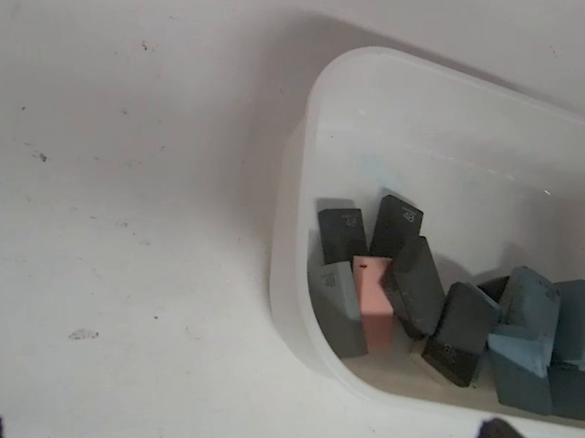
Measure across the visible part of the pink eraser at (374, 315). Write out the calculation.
Physical size ≈ 4.8 cm
Opposite edges: (371, 256), (377, 350)
Apparent size = √((377 − 371)² + (350 − 256)²) = 94 px
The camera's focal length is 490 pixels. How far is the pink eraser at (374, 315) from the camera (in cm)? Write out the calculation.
Depth = focal length × physical size ÷ apparent size = 490 × 4.8 ÷ 94 = 25.0 cm
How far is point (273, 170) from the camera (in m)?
0.29
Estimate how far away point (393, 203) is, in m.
0.29
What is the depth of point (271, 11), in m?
0.33
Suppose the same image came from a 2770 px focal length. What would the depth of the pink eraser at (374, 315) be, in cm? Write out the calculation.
Depth = focal length × physical size ÷ apparent size = 2770 × 4.8 ÷ 94 = 141.4 cm
